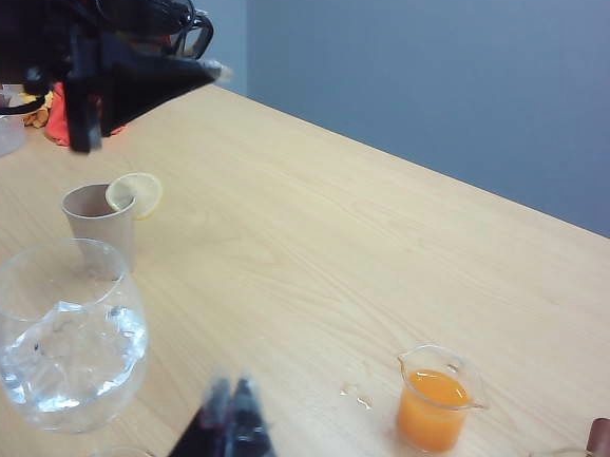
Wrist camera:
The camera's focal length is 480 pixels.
Q1. How far should the hand move laterally to line up with the measuring cup at (442,383)? Give it in cm.
A1. 13.5 cm to the right to line up with the measuring cup at (442,383).

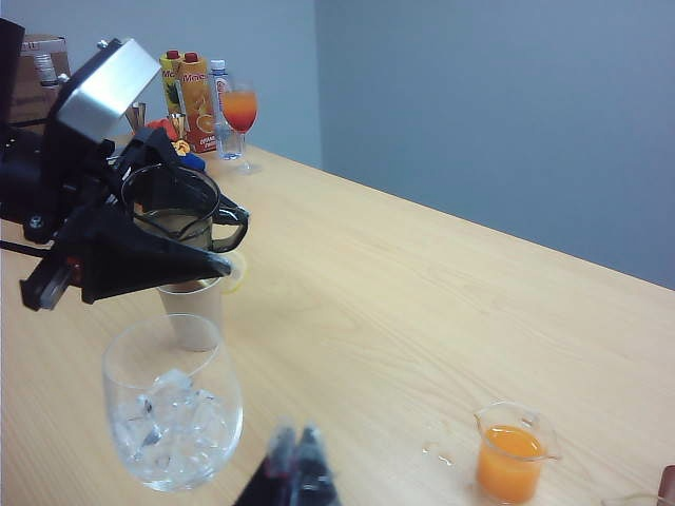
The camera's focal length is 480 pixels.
Q2. How far should the hand move laterally to line up with the measuring cup at (519,440)? Give it in cm.
A2. 15.1 cm to the right to line up with the measuring cup at (519,440).

